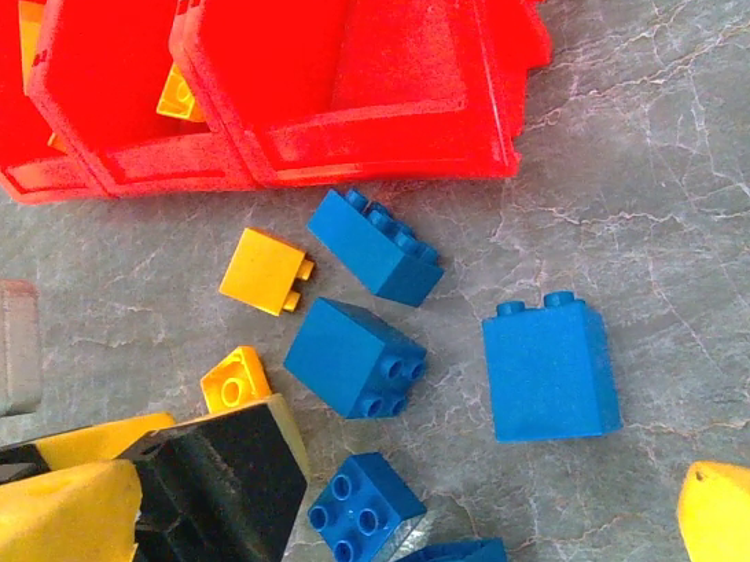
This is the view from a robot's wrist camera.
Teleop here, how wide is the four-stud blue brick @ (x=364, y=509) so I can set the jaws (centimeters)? 3.5
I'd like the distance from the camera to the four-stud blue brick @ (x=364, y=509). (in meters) 0.192
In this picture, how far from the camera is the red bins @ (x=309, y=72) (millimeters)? 249
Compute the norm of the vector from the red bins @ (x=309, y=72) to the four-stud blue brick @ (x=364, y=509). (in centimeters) 19.1
